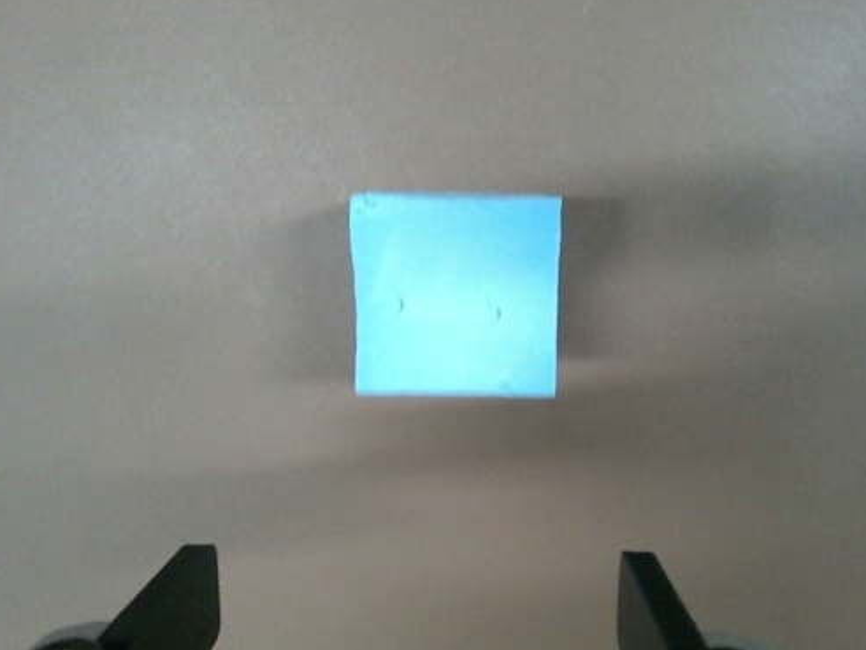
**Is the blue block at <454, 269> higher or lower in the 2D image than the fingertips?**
Higher.

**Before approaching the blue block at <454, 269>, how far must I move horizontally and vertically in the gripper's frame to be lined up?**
Right: 0.8 cm; up: 7.8 cm.

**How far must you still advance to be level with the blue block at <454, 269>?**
3.9 cm.

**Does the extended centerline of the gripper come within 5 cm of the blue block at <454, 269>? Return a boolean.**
False

